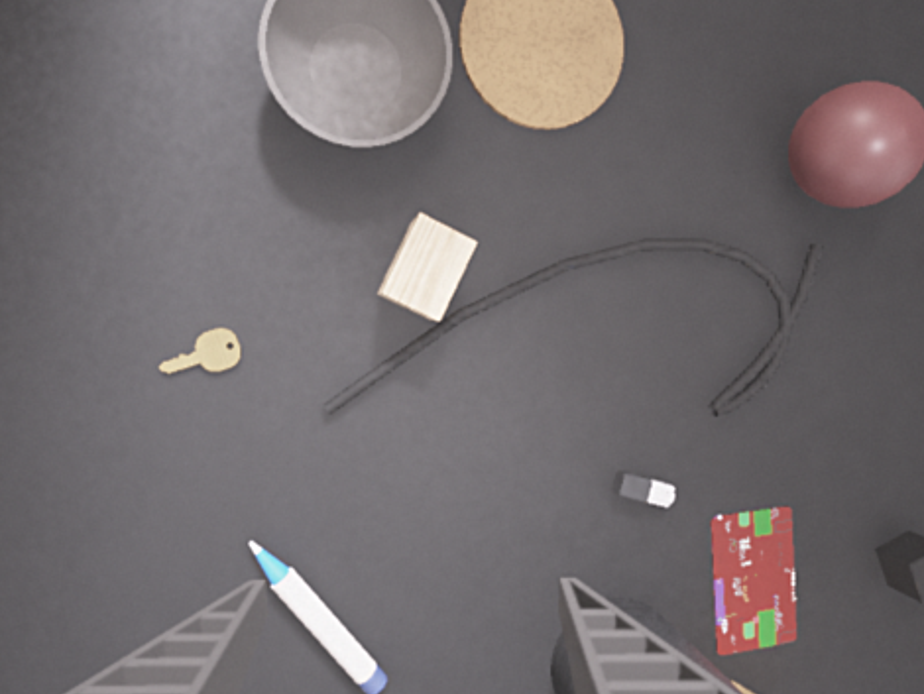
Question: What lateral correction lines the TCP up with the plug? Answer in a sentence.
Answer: That's 11.6 cm right.

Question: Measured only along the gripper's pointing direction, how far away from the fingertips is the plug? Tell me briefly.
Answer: About 20.8 cm along the axis.

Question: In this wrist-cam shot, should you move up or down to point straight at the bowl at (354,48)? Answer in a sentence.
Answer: Head up to aim at the bowl.

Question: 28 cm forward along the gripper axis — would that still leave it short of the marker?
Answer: No.

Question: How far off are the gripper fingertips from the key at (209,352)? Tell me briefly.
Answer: 22.2 cm.

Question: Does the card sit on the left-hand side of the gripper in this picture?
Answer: No.

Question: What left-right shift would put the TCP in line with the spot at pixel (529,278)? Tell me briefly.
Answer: Should be 5.1 cm right.

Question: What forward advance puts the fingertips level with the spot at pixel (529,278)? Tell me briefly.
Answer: Approx. 22.3 cm.

